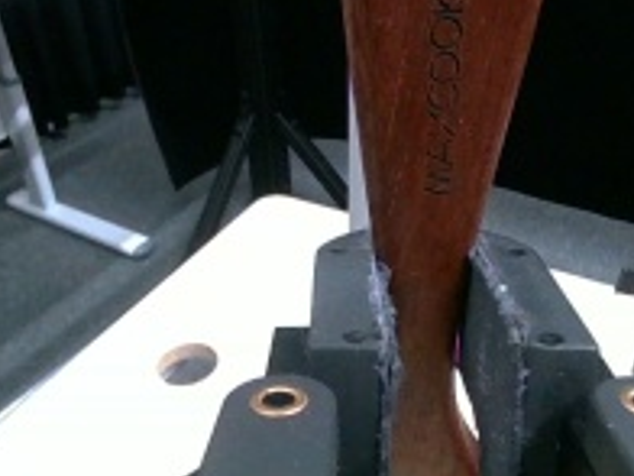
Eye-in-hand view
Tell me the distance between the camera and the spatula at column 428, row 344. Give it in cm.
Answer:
Roughly 9.9 centimeters from the viewpoint.
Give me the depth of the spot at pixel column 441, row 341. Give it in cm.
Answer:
Depth: 9.9 centimeters.
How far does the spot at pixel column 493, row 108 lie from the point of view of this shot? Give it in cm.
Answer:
I'd say 8.1 centimeters.
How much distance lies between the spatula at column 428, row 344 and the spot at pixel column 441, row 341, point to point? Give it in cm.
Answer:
About 0.2 centimeters, straight-line.
